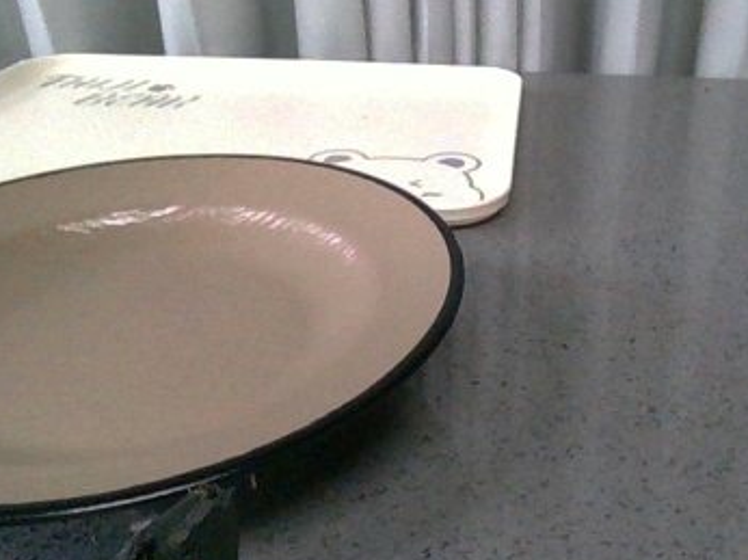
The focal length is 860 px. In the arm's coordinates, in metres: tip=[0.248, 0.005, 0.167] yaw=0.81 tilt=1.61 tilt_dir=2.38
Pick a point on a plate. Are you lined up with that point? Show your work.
Plate: at (96, 336)
Where the gripper would land if it went straight down: below the picture
Offset right in the picture ≈ -0.160 m
Offset up in the picture ≈ 0.200 m
Picture right, in the arm's axes = (cos(yaw), sin(yaw)) = (cos(0.81), sin(0.81)) = (0.689, 0.724)
Picture up, in the arm's axes = (-sin(yaw), cos(yaw)) = (-0.724, 0.689)
Move = offset right · picture right + offset up · picture up = -0.160 · (0.689, 0.724) + 0.200 · (-0.724, 0.689) = (-0.255, 0.022) m
New position = tip + move = (0.248, 0.005) + (-0.255, 0.022) = (-0.007, 0.027) m
Distance to move = √((-0.255)² + 0.022²) = 0.256 m
Lined up (within 0.02 m)? 0.256 ≥ 0.02, so no
